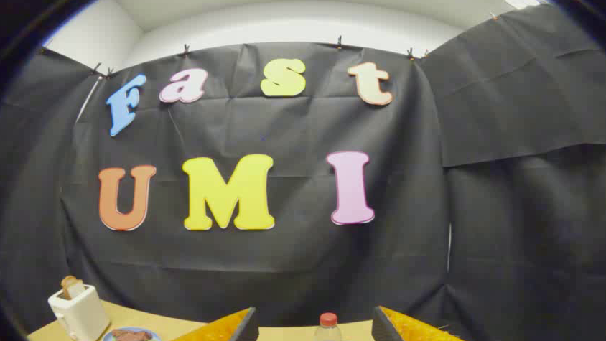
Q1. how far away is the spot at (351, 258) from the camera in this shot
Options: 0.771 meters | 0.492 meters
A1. 0.771 meters

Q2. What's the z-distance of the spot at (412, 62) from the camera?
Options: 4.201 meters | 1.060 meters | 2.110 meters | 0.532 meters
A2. 1.060 meters

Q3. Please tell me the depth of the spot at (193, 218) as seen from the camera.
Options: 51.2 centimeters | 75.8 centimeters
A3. 75.8 centimeters

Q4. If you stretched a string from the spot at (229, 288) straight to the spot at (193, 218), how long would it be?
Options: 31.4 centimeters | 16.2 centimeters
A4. 31.4 centimeters

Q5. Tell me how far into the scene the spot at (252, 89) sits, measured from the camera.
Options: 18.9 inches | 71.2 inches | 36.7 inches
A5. 36.7 inches

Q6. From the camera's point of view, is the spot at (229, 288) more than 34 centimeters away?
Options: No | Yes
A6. Yes

